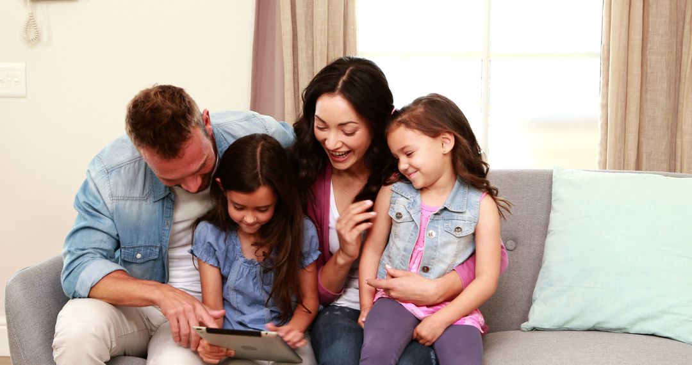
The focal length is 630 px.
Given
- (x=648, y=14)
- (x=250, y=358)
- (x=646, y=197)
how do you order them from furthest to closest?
(x=648, y=14)
(x=646, y=197)
(x=250, y=358)

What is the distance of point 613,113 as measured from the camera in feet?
8.29

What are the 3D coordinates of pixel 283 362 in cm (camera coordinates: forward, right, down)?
(152, -15, 43)

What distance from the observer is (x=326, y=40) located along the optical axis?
2.58 meters

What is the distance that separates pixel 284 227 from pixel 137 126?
0.45 meters

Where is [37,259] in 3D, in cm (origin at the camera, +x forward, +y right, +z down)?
(286, -139, 35)

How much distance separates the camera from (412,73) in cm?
279

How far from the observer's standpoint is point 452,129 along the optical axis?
5.42 feet

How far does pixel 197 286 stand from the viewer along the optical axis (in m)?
1.79

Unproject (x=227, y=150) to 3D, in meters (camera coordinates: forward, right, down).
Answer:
(1.66, -0.31, -0.08)

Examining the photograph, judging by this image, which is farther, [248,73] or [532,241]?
[248,73]

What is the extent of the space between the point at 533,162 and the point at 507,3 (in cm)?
71

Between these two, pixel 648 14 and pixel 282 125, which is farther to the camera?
pixel 648 14

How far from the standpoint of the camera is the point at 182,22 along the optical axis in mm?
2691

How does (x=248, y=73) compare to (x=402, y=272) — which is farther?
(x=248, y=73)

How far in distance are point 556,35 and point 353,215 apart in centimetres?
162

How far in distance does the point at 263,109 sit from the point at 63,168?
94 centimetres

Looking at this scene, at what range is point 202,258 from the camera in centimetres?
165

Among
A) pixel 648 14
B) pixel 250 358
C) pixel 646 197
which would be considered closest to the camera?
pixel 250 358

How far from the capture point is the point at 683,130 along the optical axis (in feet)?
8.21

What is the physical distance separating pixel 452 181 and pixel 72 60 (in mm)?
1875

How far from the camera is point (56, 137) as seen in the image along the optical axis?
9.16 ft

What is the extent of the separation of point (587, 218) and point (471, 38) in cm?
120
